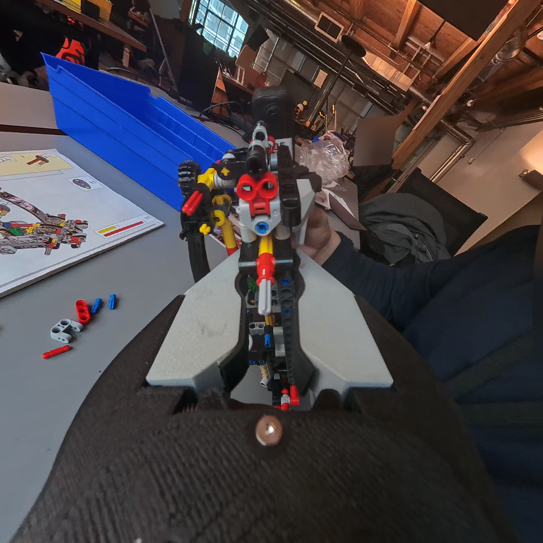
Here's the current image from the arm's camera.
Straight-line distance, pixel (288, 293) to pixel (137, 488)? [millimeters]
=> 83 millimeters
Of pixel (495, 105) and pixel (327, 505), which is a longer way from the camera?
=> pixel (495, 105)
I'm checking: pixel (175, 355) further than 39 millimeters from the camera?
=> yes
the depth at pixel (59, 147)? [millimeters]
=> 366 millimeters
How far does pixel (137, 156) lie from the point of view of this shot? [millimeters]
=> 373 millimeters
Quick one: depth of pixel (288, 293)? [millimeters]
=> 112 millimeters
What's the depth of pixel (137, 488) in this frame? [millimeters]
=> 42 millimeters
how far between pixel (137, 156) and pixel (327, 505)
[millimeters]
=> 465 millimeters
